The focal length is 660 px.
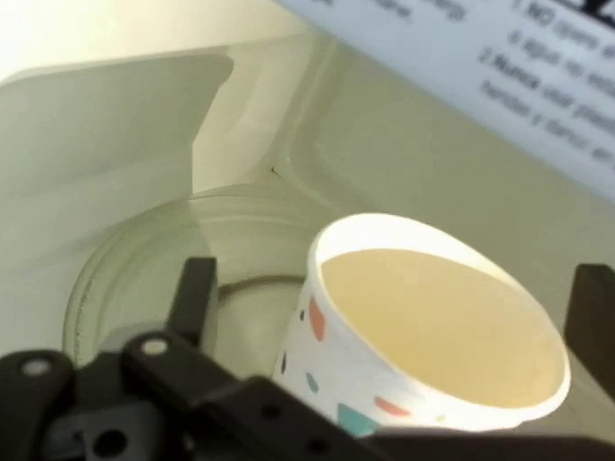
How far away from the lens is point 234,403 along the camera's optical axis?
92mm

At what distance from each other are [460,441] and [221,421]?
0.113 feet

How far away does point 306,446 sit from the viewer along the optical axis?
8.5 centimetres

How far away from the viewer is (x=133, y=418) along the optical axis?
112mm

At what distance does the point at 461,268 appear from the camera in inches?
10.12

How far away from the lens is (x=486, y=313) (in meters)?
0.24

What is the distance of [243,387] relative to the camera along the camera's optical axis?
96 mm

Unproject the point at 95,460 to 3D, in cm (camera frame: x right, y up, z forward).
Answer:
(-3.6, -3.9, 11.2)

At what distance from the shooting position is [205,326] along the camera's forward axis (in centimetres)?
13.0

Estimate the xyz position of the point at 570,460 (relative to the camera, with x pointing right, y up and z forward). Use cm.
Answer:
(3.6, -3.1, 9.3)

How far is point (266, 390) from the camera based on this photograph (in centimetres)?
9.6
